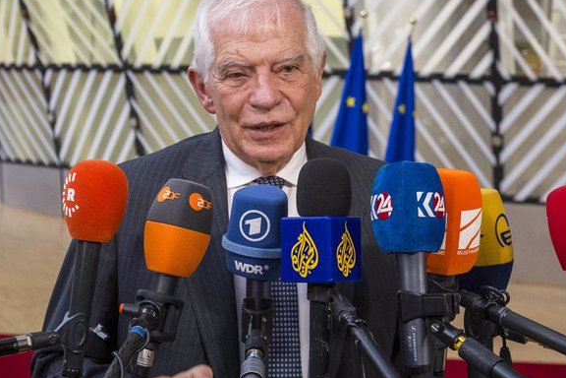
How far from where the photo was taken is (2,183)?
1320 centimetres

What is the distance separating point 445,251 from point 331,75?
26.3ft

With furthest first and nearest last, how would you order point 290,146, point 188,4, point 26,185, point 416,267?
point 26,185 > point 188,4 > point 290,146 > point 416,267

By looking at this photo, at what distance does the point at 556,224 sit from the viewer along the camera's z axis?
4.80 ft

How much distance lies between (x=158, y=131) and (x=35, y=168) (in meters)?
2.39

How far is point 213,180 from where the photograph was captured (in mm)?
1880

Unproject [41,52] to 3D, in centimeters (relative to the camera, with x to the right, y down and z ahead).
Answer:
(-290, -163, 1154)

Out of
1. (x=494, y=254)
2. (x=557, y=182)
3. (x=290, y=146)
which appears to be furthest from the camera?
(x=557, y=182)

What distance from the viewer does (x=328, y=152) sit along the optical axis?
2040 millimetres

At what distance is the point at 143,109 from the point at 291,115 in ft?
30.3

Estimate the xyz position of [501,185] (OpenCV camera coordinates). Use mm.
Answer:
(2007, -32, 8809)

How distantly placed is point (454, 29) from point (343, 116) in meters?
1.77

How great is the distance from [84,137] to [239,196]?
1055cm

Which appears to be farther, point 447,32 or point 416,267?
point 447,32

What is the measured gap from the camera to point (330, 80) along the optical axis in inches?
368

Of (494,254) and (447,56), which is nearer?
(494,254)

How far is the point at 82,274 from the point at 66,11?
33.9 ft

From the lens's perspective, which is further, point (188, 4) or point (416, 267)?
point (188, 4)

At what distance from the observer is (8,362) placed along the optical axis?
5459 mm

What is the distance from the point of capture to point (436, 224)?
1.31 metres

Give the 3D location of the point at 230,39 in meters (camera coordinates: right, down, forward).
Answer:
(-0.10, -0.28, 1.79)

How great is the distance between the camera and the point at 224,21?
1795 millimetres

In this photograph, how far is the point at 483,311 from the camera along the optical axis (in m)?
1.35
